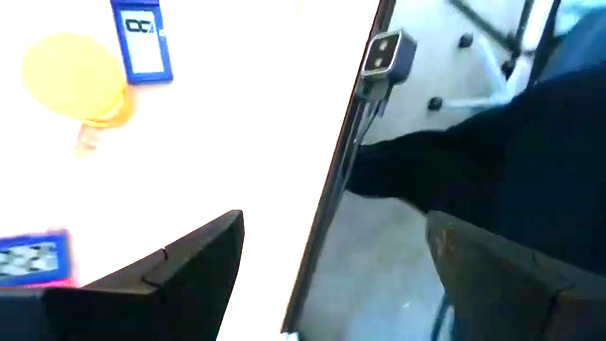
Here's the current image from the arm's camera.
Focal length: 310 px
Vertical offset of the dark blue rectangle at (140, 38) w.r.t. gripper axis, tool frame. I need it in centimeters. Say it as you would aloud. seven centimetres up
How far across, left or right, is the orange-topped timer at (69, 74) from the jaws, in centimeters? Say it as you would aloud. thirteen centimetres to the left
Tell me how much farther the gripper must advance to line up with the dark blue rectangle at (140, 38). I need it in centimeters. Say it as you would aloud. sixteen centimetres
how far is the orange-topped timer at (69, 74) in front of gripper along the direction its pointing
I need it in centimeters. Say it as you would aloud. six centimetres
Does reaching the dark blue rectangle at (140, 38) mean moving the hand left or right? left
